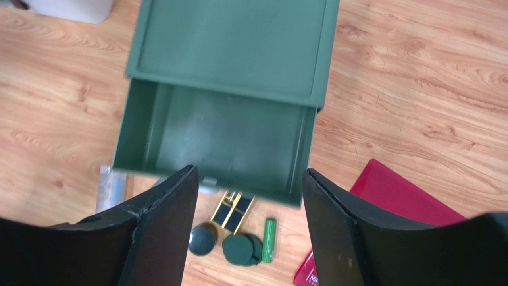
Q1. Annotating this image, I draw a line starting at the dark green round compact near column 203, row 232 and ending at the gripper. Does it head left or right?
A1. right

Q2. If the dark green round compact is the target, is a rightward correction in the camera view the wrong move?
A2. yes

